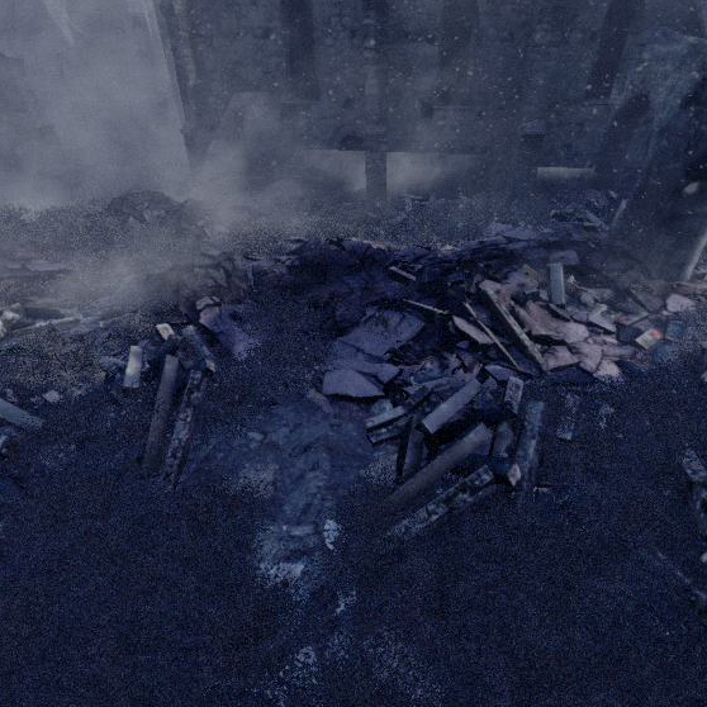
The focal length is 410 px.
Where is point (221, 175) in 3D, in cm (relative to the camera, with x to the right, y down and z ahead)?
(-405, -548, 1239)

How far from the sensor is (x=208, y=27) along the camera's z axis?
1050 centimetres

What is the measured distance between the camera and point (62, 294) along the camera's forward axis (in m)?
7.92

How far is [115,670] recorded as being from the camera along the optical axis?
292 centimetres

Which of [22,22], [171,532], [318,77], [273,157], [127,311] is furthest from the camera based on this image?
[22,22]

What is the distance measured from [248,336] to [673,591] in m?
5.63

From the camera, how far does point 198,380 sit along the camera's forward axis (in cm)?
517

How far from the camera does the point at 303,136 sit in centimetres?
1230

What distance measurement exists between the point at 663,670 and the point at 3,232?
14.2m

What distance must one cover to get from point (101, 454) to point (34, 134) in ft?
49.0

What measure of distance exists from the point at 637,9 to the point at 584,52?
1.60 m

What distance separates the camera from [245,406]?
5.10 metres

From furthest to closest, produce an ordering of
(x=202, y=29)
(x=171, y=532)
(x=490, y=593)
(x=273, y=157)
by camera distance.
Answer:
(x=273, y=157), (x=202, y=29), (x=171, y=532), (x=490, y=593)

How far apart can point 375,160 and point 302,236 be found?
11.2ft

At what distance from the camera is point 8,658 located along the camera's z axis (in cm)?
309

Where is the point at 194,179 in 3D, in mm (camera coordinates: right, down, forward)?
(-4812, -5307, 12272)

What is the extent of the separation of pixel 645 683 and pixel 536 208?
10400 mm

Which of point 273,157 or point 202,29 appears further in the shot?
point 273,157

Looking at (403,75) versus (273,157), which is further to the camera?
(273,157)

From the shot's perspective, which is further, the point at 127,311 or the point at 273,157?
the point at 273,157

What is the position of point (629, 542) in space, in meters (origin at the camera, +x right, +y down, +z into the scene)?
(2.53, 1.73, 3.71)

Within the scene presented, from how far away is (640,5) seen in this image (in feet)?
33.6

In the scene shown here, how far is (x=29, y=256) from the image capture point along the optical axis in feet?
29.5
